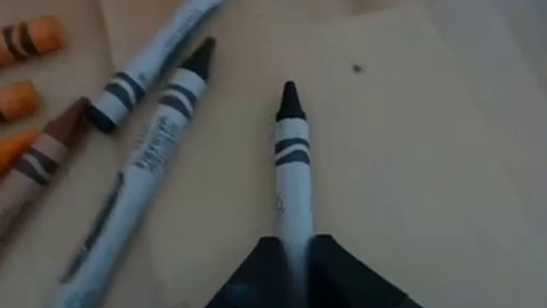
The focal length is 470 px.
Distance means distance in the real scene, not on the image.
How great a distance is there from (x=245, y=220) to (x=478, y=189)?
61 millimetres

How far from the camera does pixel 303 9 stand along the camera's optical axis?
5.48 inches

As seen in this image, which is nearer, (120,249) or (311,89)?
(120,249)

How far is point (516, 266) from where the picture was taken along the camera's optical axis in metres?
0.116

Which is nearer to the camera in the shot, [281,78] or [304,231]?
[304,231]

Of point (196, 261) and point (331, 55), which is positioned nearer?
point (196, 261)

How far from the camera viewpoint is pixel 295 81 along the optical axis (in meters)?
0.130

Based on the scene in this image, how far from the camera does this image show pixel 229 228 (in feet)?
0.371

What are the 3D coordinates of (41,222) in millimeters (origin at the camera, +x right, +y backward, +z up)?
(-56, -109, -17)

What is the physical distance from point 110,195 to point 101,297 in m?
0.024

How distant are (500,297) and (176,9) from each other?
0.115 metres

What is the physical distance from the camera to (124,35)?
13.1 centimetres

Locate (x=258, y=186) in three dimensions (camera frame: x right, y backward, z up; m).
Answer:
(-0.004, -0.118, -0.008)

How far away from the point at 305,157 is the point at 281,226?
0.018 meters

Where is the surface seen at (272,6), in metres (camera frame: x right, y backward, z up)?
(0.000, -0.139, 0.043)

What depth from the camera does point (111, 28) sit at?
131 millimetres

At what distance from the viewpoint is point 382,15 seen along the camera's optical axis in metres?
0.141

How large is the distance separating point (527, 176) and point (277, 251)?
7.4 cm

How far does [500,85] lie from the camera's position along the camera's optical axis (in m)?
0.135

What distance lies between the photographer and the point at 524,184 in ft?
0.409

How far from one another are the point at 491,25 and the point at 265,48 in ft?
0.224
